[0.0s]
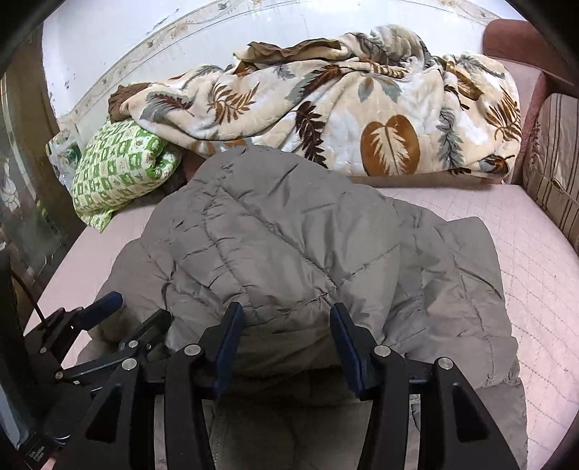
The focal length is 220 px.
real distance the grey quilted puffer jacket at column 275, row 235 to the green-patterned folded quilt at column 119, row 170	0.454 m
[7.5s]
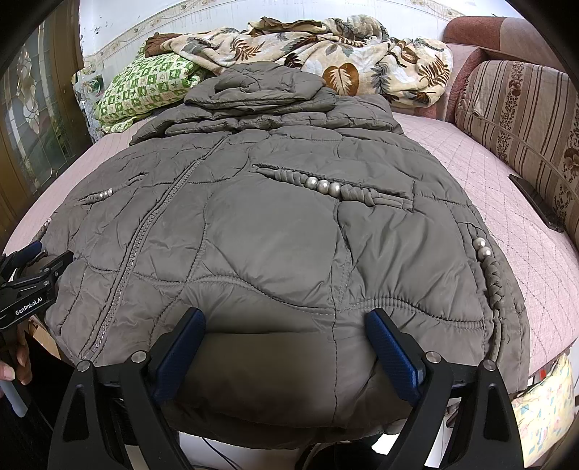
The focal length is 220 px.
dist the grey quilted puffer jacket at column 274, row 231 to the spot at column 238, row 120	0.274 m
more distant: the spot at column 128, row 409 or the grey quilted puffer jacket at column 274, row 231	the grey quilted puffer jacket at column 274, row 231
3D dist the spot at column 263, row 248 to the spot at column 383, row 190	0.098 m
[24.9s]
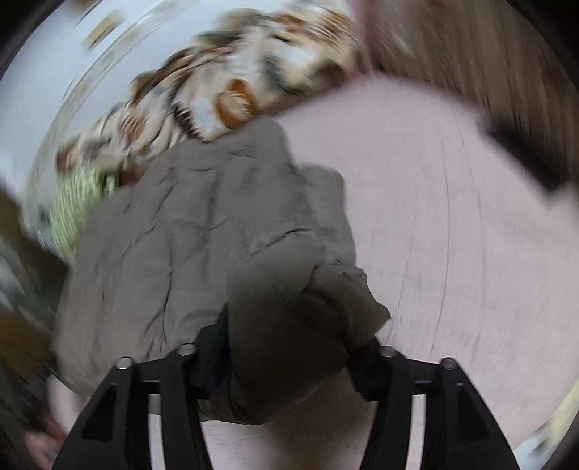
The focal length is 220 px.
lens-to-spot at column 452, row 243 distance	0.148 m
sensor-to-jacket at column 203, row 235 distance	0.153 m
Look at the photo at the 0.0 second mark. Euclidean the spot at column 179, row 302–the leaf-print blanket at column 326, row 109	0.377 m
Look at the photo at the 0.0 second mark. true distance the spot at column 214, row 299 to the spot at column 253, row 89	0.446 m
